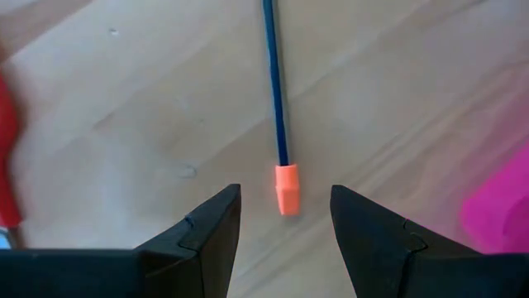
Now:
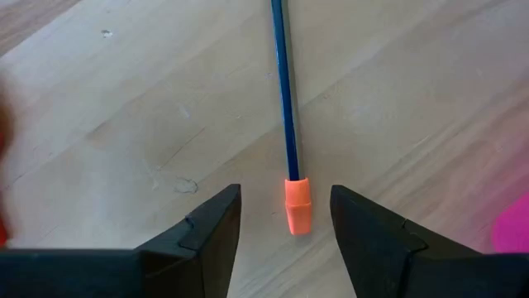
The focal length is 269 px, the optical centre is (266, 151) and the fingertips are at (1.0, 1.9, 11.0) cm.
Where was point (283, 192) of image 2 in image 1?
[274, 177]
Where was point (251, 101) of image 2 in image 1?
[245, 94]
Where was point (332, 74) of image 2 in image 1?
[318, 71]
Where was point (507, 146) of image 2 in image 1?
[476, 134]
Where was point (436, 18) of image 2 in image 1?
[415, 18]
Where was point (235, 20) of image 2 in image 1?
[231, 20]
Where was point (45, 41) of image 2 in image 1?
[57, 39]
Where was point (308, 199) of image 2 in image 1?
[297, 182]
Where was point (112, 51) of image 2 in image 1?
[117, 49]
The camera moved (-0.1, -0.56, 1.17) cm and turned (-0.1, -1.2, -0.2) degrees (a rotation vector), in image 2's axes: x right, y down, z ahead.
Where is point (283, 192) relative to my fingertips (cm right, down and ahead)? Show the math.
In image 1: (274, 177)
Lens distortion: small
Without the rotation = (274, 177) rotated by (0.1, 1.2, 0.2) degrees = (280, 177)
Shift in y = 177 - 192 = -15 px
Pixels from centre = 177 - 151 = 26 px
Depth = (focal length · move down - pixels from centre · move ahead) / shift = (269 · (-0.56) - 26 · 1.17) / (-15) = (-150.64 - 30.42) / (-15) = -181.06 / (-15) = 12.1 cm
Right of the camera = (x - centre x) · depth / focal length = (283 - 266) · 12.1 / 269 = 0.8 cm
Down from the camera = (y - centre y) · depth / focal length = (192 - 151) · 12.1 / 269 = 1.8 cm
Offset = (right, down, depth) - fingertips = (0.8, 1.8, 12.1) - (1.0, 1.9, 11.0) = (-0.2, -0.1, 1.1) cm
Between the fingers? maybe
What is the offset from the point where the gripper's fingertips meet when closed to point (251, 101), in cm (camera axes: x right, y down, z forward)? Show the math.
In image 1: (245, 94)
Lens distortion: small
Without the rotation = (245, 94) rotated by (0.1, 1.2, 0.2) degrees = (251, 94)
Shift in y = 94 - 101 = -7 px, too small to triangulate
Depth ≈ 11.6 cm
Right of the camera = (x - centre x) · depth / focal length = (251 - 266) · 11.6 / 269 = -0.6 cm
Down from the camera = (y - centre y) · depth / focal length = (101 - 151) · 11.6 / 269 = -2.2 cm
Offset = (right, down, depth) - fingertips = (-0.6, -2.2, 11.6) - (1.0, 1.9, 11.0) = (-1.6, -4.1, 0.6) cm
Between the fingers? no
